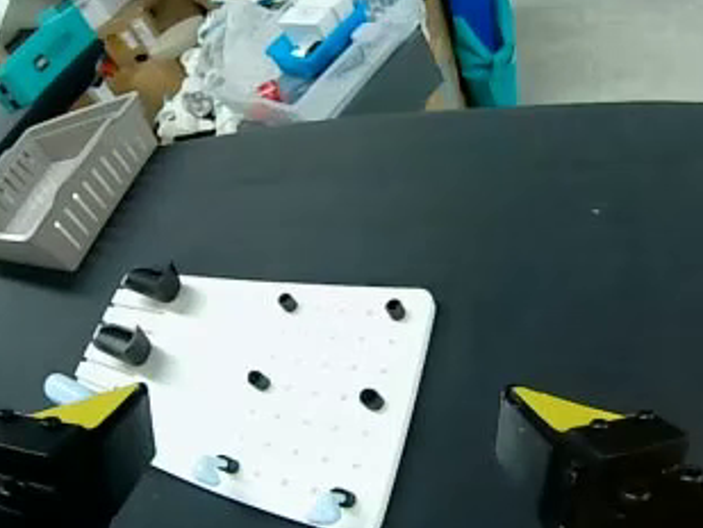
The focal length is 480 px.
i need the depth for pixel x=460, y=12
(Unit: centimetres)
114.6 centimetres
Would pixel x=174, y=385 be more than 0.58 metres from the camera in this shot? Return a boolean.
False
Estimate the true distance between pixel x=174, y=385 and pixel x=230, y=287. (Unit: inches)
3.6 inches
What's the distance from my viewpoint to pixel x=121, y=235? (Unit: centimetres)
49.4 centimetres
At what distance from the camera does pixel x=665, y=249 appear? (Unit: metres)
0.264 metres
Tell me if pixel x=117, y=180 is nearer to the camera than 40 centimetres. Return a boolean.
False
